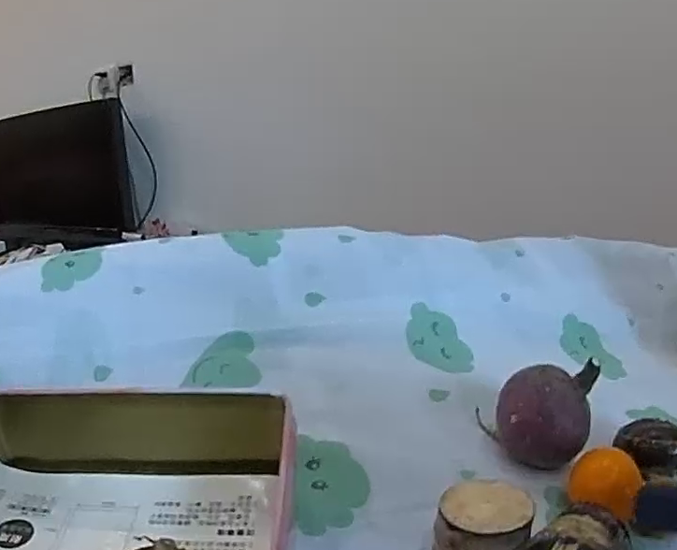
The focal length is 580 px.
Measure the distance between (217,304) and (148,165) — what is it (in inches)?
59.73

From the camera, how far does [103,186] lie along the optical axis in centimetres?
168.7

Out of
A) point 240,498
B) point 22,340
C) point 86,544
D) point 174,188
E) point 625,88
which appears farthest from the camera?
point 174,188

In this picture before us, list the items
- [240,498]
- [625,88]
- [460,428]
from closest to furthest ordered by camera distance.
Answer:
[240,498] < [460,428] < [625,88]

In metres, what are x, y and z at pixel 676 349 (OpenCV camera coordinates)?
(0.279, 0.041, 0.408)

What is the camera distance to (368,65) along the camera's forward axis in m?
1.382

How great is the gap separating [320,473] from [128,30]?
5.832ft

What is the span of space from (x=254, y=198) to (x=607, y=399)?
138.5cm

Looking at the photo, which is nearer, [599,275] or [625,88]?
[599,275]

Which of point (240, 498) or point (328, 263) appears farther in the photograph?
point (328, 263)

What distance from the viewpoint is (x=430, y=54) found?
4.299ft

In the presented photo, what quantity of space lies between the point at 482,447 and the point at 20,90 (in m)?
2.258

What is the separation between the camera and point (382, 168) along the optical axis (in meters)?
1.441

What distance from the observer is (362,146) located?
1449 millimetres

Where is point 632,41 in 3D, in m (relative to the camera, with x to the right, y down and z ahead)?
(0.668, -0.557, 1.094)

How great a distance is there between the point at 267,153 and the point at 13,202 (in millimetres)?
1059

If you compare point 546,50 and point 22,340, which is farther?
point 546,50

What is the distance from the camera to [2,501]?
0.210m

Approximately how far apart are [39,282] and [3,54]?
2129mm

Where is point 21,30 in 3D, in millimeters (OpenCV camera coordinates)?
(-1135, -1030, 1842)

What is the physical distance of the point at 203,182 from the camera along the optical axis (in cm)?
168.6

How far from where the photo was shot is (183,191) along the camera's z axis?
1723mm

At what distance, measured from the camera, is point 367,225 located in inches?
58.96
